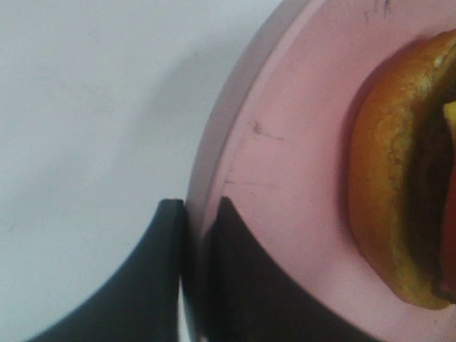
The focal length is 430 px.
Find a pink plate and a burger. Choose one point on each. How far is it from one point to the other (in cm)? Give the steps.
Pink plate: at (279, 151), depth ≈ 12.7 cm
Burger: at (401, 177), depth ≈ 12.7 cm
Difference in the image plane ≈ 3.6 cm
Depth difference = 12.7 - 12.7 = 0.0 cm
Total distance = √(difference in the image plane² + depth difference²) = √(3.6² + 0.0²) = 3.6 cm
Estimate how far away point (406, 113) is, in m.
0.128
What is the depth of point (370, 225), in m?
0.136
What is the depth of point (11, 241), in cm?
23.1
